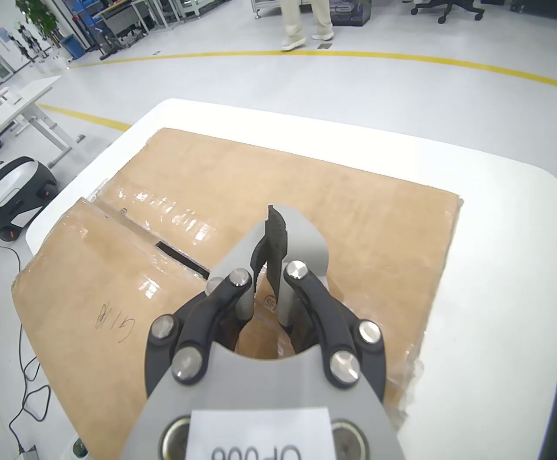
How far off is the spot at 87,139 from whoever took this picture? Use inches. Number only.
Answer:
76.6
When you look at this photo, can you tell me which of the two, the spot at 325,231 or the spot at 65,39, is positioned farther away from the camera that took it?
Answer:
spot at 65,39
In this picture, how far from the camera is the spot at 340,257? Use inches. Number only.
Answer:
4.7
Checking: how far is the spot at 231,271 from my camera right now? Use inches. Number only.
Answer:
3.5
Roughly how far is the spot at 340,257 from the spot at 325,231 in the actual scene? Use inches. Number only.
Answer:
0.8
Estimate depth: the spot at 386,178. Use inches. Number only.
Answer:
5.5
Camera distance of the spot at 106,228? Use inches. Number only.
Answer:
7.2
